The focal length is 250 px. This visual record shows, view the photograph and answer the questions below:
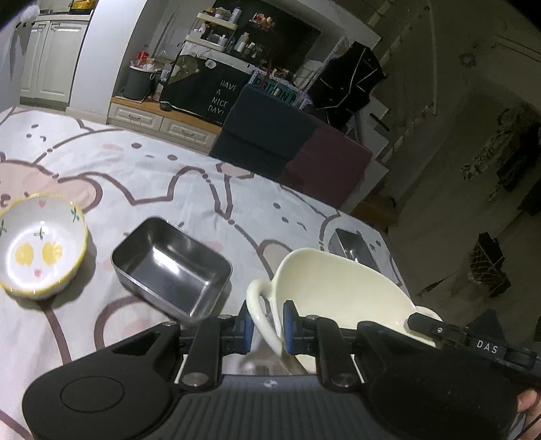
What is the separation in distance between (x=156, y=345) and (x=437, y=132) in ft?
10.628

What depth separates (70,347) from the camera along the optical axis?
0.621 ft

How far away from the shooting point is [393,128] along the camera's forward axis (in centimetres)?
192.7

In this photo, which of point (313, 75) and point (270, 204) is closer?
point (270, 204)

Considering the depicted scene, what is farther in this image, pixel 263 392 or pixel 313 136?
pixel 313 136

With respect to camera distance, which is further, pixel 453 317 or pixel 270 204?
pixel 453 317

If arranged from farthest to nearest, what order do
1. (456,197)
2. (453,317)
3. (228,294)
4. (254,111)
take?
(456,197), (453,317), (254,111), (228,294)

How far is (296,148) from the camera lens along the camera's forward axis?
1.145 metres

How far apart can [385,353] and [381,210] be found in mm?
2989

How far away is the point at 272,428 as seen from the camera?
43 mm

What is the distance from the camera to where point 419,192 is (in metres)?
2.629

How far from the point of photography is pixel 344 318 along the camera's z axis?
21.4 cm

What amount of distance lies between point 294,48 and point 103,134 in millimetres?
2050

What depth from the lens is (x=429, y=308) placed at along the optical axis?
85.35 inches

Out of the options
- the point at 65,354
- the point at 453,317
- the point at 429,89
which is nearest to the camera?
the point at 65,354

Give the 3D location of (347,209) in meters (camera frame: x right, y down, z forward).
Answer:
(0.824, -0.409, 2.601)

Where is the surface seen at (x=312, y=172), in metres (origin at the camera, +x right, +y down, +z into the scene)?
(0.348, -0.605, 1.970)

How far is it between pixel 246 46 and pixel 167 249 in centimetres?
186.1

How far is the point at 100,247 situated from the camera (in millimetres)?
283

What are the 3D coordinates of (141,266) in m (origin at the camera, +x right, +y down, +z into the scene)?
(-0.169, 0.025, 0.303)

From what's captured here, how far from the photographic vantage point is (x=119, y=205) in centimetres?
34.2

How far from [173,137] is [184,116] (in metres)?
0.201

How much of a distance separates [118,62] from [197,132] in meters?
0.920
